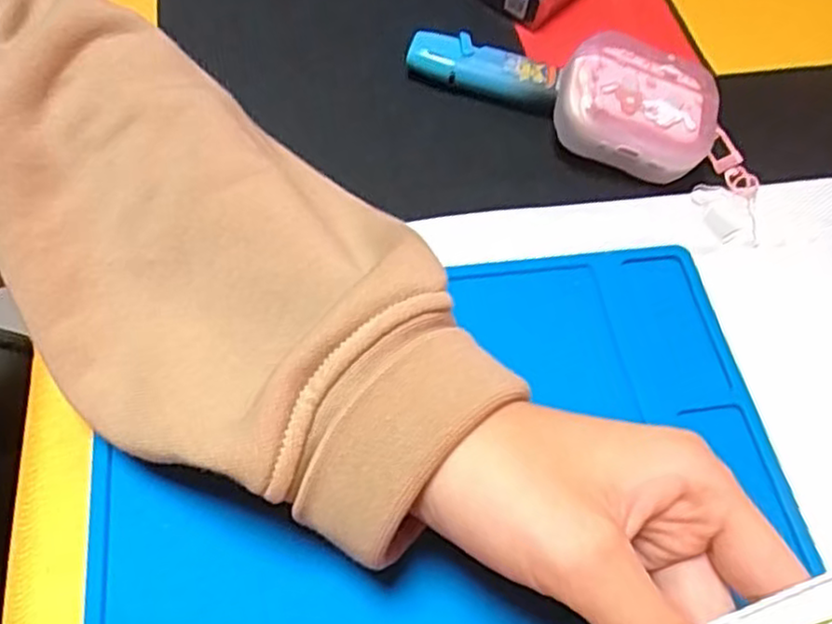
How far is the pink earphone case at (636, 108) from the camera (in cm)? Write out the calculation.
Edge pixels: (557, 79), (716, 139)
True span ≈ 7.2 cm
Span in pixels = √((716 - 557)² + (139 - 79)²) = 170 px
Focal length ≈ 720 px
Depth = focal length × true span / span in pixels = 720 × 7.2 / 170 = 30.5 cm
